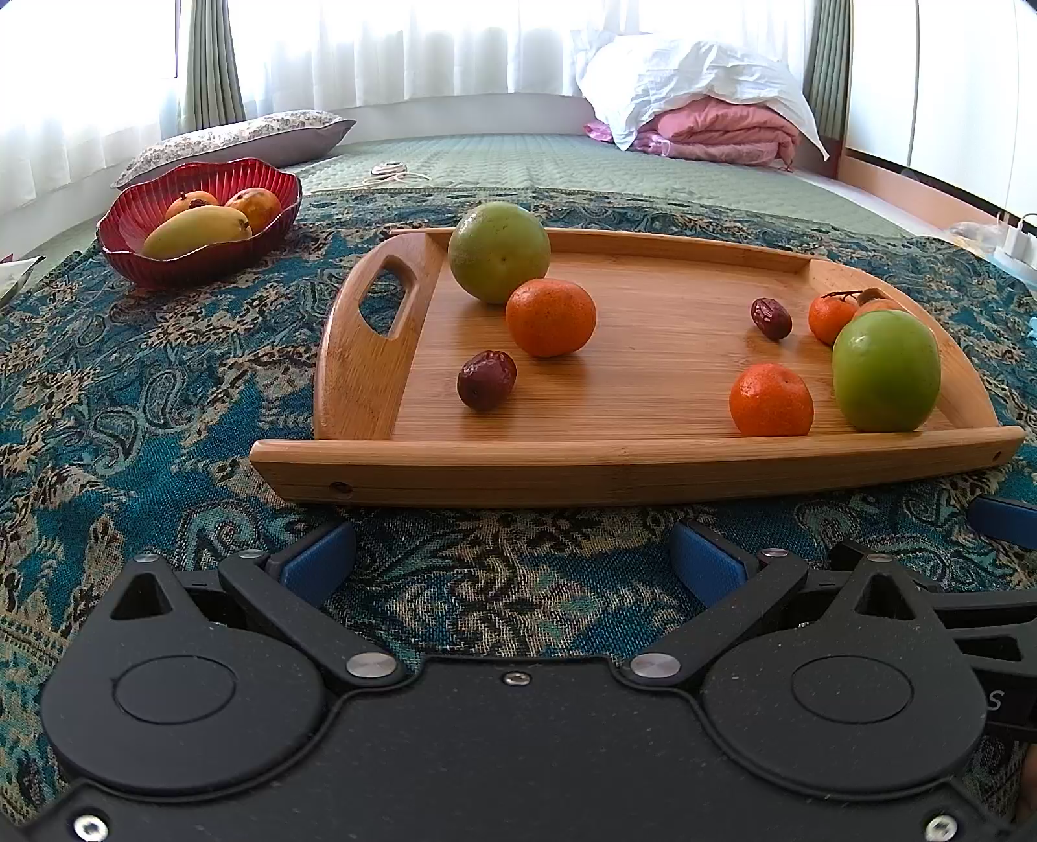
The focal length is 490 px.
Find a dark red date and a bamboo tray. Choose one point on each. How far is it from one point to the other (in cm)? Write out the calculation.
Dark red date: pixel (487, 379), depth ≈ 18.6 cm
Bamboo tray: pixel (363, 363), depth ≈ 19.3 cm
Difference across the image ≈ 5.2 cm
Depth difference = 19.3 - 18.6 = 0.7 cm
Total distance = sqrt(difference across the image^2 + depth difference^2) = sqrt(5.2^2 + 0.7^2) = 5.2 cm
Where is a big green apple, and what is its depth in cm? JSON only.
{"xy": [886, 371], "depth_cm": 15.7}
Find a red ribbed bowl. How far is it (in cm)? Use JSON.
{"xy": [124, 253], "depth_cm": 29.3}
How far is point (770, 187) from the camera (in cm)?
86.2
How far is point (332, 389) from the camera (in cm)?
16.8
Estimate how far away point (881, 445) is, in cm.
15.0
